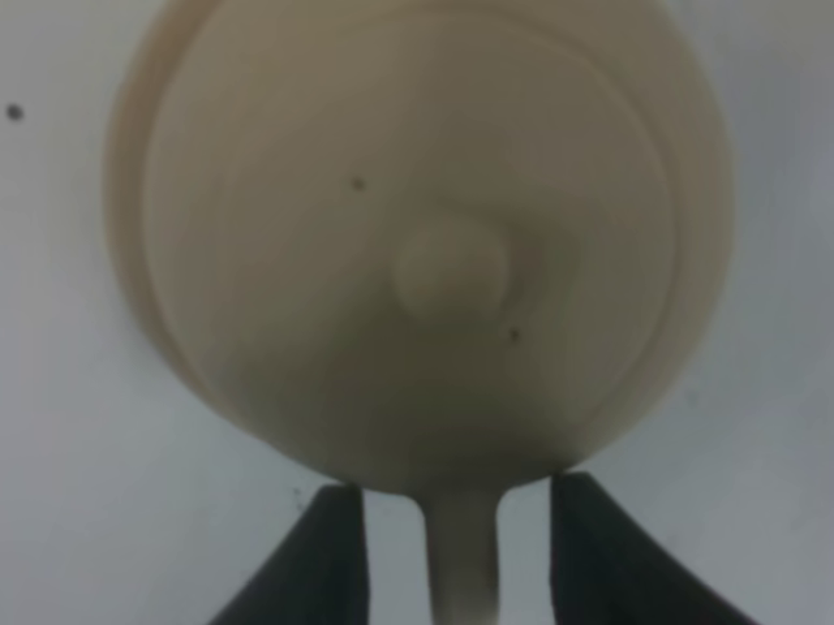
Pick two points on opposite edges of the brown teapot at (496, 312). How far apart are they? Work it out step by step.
Physical span ≈ 12.0 cm
Edge pixels: (137, 312), (710, 312)
Span in pixels = 710 - 137 = 573 px
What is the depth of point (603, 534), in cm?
9.8
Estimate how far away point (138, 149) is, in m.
0.150
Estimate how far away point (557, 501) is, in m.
0.109
